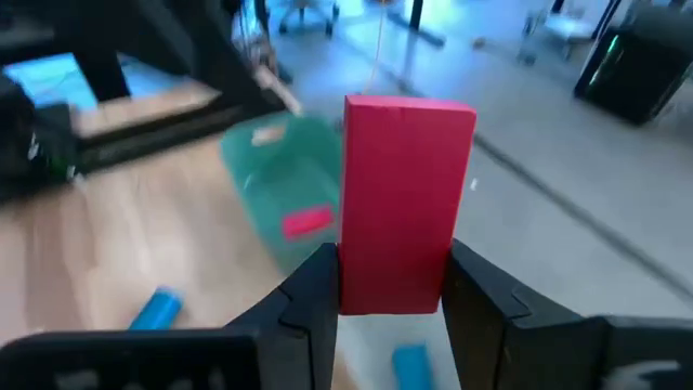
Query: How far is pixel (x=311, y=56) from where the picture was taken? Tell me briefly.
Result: Seen from the camera, pixel (x=311, y=56) lies at a depth of 272.8 centimeters.
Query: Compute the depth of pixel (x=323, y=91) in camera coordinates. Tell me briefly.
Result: Relative to the camera, pixel (x=323, y=91) sits at a depth of 236.8 centimeters.
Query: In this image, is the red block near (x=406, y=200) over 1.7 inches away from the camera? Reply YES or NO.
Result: YES
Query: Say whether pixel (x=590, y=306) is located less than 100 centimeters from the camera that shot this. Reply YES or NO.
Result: NO
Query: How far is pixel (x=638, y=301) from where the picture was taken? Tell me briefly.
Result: The camera sees pixel (x=638, y=301) at a depth of 137.3 centimeters.
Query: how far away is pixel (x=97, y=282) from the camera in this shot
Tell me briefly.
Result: From the viewpoint of this photo, pixel (x=97, y=282) is 38.1 centimeters away.
